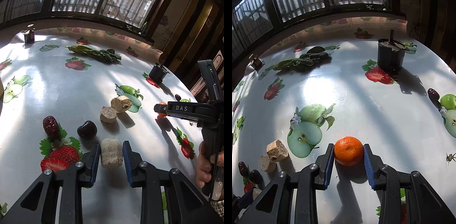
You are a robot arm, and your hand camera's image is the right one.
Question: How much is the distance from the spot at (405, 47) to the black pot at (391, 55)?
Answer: 0.043 m

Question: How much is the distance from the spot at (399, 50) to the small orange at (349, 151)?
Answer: 0.192 m

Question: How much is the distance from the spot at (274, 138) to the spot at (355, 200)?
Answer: 0.159 m

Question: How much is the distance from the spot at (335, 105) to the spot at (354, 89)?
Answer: 0.047 m

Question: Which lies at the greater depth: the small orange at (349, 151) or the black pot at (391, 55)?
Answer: the black pot

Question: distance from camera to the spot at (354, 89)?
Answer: 0.183 m

